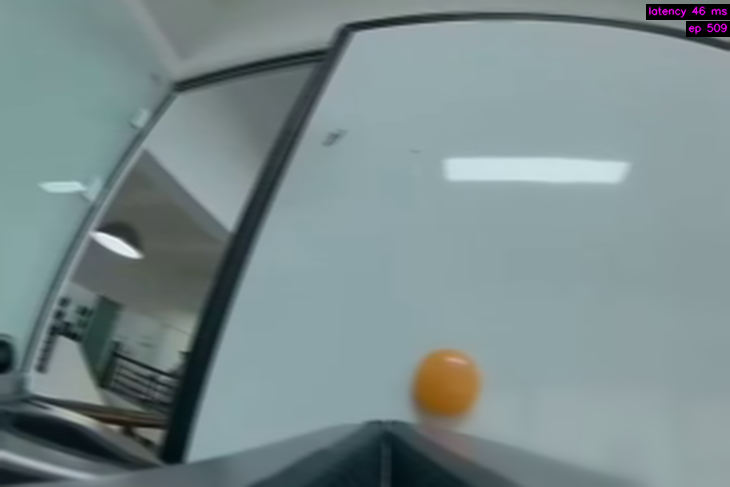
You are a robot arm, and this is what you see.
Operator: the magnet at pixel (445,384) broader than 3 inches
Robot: No.
